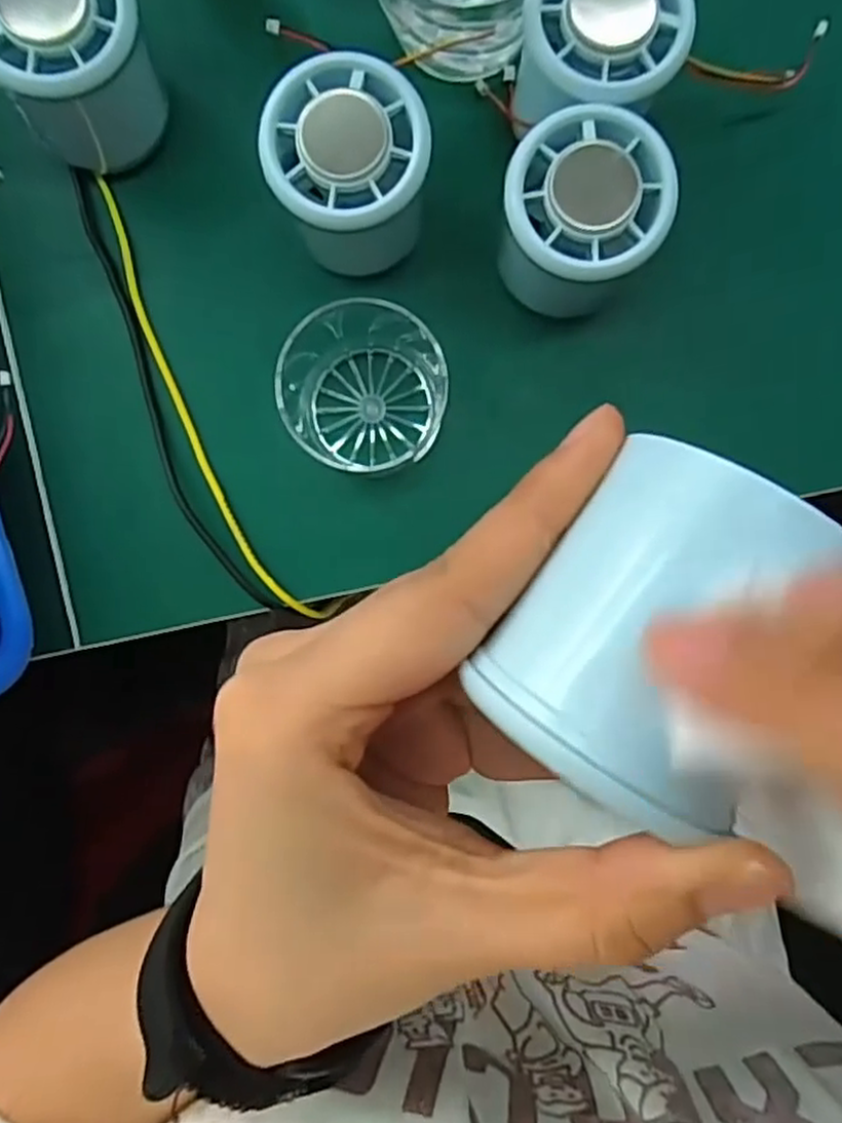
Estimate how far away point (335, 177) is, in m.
0.247
